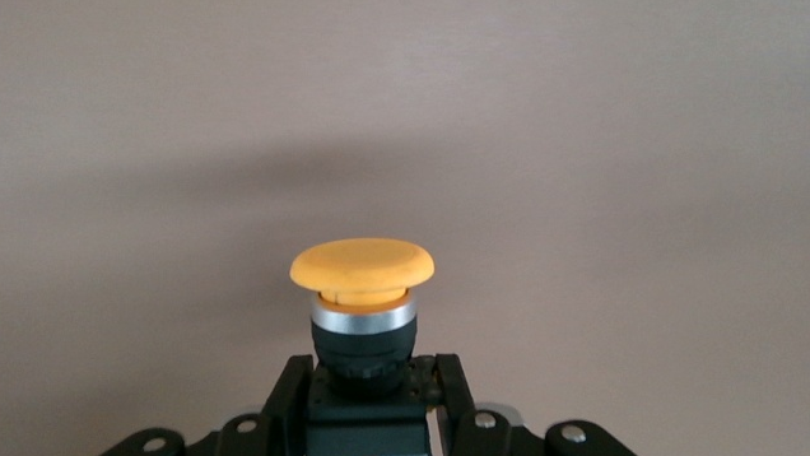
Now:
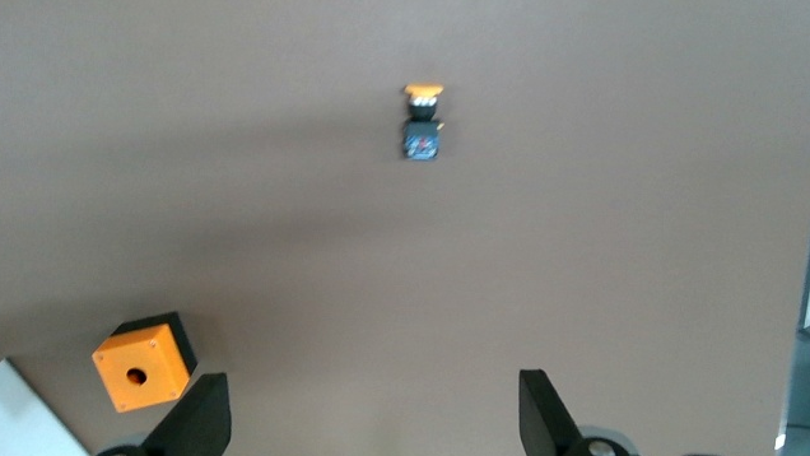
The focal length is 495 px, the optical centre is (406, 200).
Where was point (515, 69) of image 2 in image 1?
[589, 126]
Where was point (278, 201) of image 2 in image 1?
[213, 351]
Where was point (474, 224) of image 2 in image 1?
[530, 371]
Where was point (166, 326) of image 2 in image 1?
out of view
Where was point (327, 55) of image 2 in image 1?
[284, 116]
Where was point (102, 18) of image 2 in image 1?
out of view
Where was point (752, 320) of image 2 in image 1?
out of view
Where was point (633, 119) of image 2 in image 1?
[777, 195]
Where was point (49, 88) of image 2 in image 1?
out of view
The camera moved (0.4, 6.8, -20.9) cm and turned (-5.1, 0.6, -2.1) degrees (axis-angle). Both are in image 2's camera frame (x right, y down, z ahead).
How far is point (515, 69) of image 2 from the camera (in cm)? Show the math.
Same point in image 1: (589, 126)
Lens distortion: small
Corrected for the turn = (589, 126) rotated by (5.1, -0.6, 2.1) degrees = (590, 87)
Disparity in x = 590 - 515 = 75 px
Pixels from centre = 590 - 406 = 184 px
Depth = (focal length · move right - pixels from centre · move ahead) / disparity = (495 · 0.4 - 184 · (-20.9)) / 75 = (198 - (-3845.6)) / 75 = 4043.6 / 75 = 53.9 cm
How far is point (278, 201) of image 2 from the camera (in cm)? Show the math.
Same point in image 1: (213, 351)
Lens distortion: small
Corrected for the turn = (213, 351) rotated by (5.1, -0.6, 2.1) degrees = (207, 297)
Disparity in y = 297 - 201 = 96 px
Pixels from centre = 297 - 200 = 97 px
Depth = (focal length · move down - pixels from centre · move ahead) / disparity = (495 · 6.8 - 97 · (-20.9)) / 96 = (3366 - (-2027.3)) / 96 = 5393.3 / 96 = 56.2 cm
